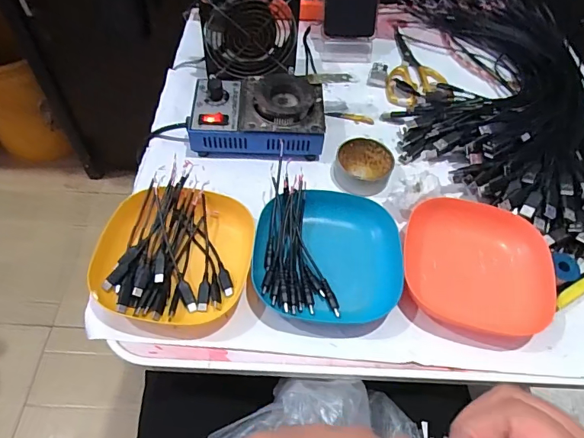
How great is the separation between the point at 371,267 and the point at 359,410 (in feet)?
0.421

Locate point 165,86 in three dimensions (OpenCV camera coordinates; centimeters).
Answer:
(-16.6, -17.3, 57.6)

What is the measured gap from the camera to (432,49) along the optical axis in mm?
648

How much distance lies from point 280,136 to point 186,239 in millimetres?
155

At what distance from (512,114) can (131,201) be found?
0.447 metres

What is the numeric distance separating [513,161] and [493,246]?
111 mm

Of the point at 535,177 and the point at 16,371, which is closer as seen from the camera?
the point at 535,177

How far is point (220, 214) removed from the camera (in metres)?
0.452

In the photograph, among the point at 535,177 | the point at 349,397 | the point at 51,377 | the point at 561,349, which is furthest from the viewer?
the point at 51,377

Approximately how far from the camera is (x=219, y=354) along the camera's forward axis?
1.256 feet

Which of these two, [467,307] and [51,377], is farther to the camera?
[51,377]

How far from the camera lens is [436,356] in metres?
0.386

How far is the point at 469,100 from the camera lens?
0.562 metres

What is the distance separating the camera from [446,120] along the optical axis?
53.6 centimetres

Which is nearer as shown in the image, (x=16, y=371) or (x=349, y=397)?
(x=349, y=397)

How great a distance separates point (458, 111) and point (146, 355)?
44.9 centimetres

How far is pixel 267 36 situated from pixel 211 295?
337 millimetres

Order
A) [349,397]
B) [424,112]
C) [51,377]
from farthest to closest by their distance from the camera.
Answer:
[51,377]
[424,112]
[349,397]

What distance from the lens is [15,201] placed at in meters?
1.057

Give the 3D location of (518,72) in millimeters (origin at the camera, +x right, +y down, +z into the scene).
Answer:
(317, -206, 619)

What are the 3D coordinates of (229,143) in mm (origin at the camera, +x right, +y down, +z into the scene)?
(-70, -84, 495)

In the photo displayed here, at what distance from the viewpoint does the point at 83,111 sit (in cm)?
96.0

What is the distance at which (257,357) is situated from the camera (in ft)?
1.262
